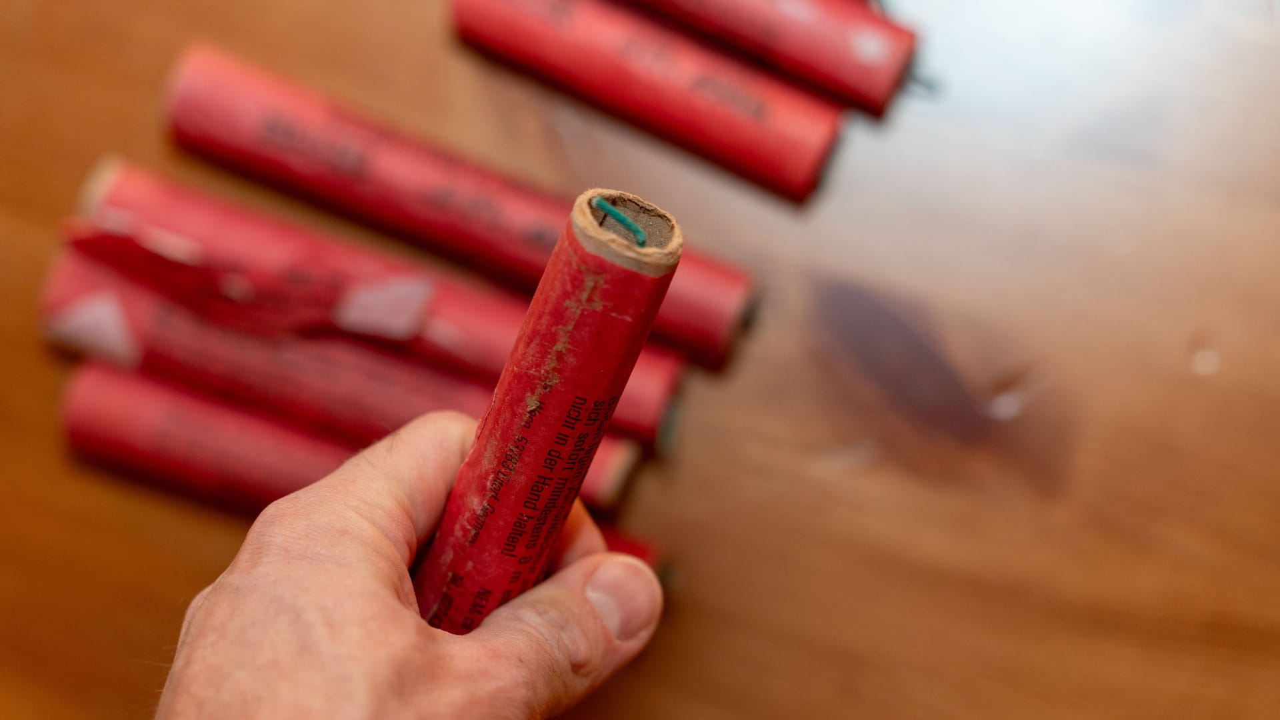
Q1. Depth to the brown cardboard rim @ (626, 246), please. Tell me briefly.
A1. From where the picture was taken, the brown cardboard rim @ (626, 246) is about 7.1 inches away.

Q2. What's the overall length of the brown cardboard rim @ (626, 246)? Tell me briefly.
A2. The physical length of the brown cardboard rim @ (626, 246) comes to roughly 0.9 inches.

